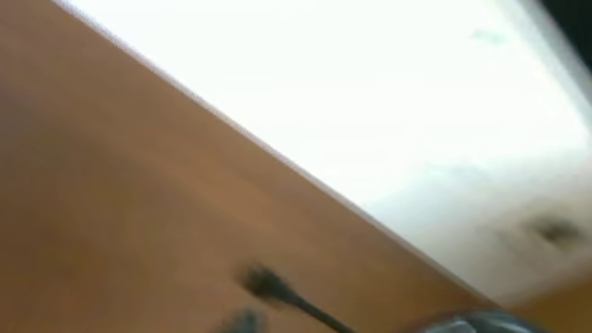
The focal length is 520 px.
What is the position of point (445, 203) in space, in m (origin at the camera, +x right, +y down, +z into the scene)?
(0.240, 0.060, 0.806)

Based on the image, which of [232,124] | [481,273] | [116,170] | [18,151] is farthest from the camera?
[481,273]

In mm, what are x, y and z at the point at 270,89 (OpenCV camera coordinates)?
(-30, -99, 674)

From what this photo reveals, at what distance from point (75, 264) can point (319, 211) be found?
0.359 metres

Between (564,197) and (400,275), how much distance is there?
292 millimetres

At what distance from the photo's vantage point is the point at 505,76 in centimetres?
62.0

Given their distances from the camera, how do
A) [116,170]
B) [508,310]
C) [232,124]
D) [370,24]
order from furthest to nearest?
[508,310] → [232,124] → [370,24] → [116,170]

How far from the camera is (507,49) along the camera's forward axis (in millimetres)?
594

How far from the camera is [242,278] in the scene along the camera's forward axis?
59.8 cm

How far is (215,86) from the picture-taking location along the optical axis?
26.79 inches

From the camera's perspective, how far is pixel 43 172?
498 mm

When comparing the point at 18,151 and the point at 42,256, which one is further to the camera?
the point at 18,151

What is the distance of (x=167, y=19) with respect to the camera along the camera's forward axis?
61.6 cm

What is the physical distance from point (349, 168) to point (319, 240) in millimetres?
117

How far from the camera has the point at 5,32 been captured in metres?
0.542

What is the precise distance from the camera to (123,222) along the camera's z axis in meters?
0.528

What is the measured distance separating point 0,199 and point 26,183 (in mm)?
26

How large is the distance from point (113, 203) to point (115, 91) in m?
0.140

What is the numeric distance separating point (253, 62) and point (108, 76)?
0.162 meters

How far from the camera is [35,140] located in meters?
0.508

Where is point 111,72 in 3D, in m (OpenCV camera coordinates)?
(-0.202, -0.106, 0.610)

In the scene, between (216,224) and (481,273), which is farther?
(481,273)

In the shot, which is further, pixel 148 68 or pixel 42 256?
pixel 148 68
